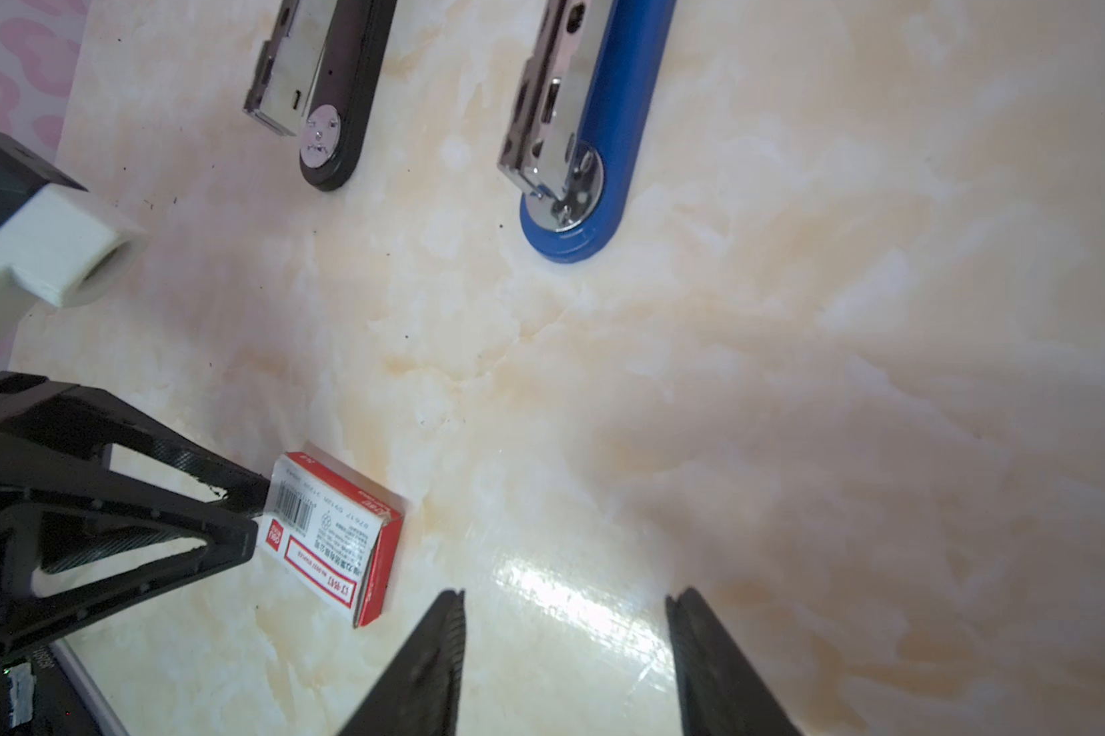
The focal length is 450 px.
[request] Quick check: the box wider than 2.3 inches? Answer yes or no.
[reply] no
[request] whats closer to the camera the small round shiny metal plate seen at x=321, y=132 or the box
[reply] the box
[request] Not the pixel distance, the real one: how far is the box seen at x=329, y=529 from the small round shiny metal plate seen at x=321, y=132? Round it.
[reply] 7 inches
